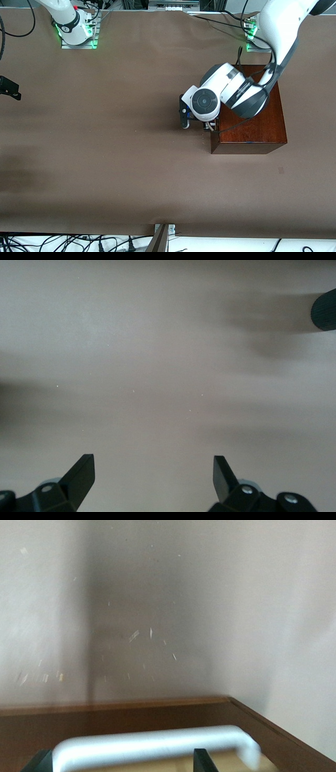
Compared with the jaws, the white handle at column 150, row 746 is off to the right.
The axial distance from the jaws to the white handle at column 150, row 746 is 4.9 centimetres.
